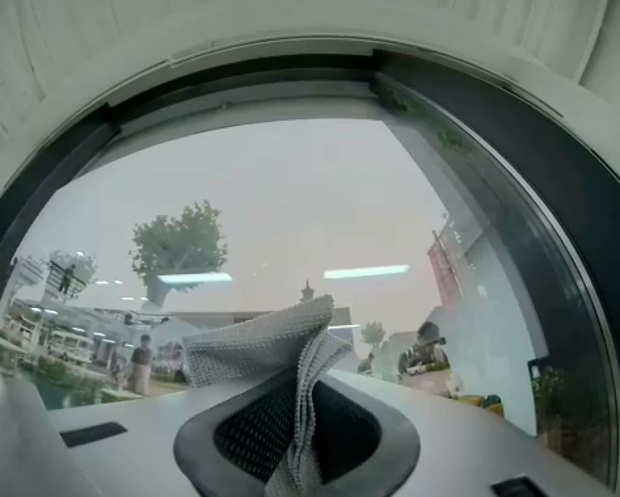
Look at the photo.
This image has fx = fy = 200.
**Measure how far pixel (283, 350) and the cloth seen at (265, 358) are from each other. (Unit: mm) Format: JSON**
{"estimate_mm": 11}

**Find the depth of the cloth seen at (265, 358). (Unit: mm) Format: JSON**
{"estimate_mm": 89}

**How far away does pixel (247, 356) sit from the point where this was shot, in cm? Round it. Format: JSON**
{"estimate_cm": 9}

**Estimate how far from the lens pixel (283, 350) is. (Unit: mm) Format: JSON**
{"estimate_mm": 89}

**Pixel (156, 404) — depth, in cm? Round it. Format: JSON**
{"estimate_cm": 8}

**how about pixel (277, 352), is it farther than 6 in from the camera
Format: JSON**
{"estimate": false}

